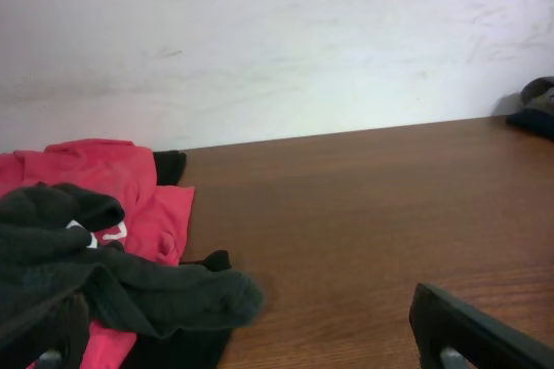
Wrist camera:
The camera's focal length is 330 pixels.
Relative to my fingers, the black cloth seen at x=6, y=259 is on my left.
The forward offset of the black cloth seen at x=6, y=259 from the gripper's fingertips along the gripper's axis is 12 cm.
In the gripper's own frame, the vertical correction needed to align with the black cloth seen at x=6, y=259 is 8 cm down.
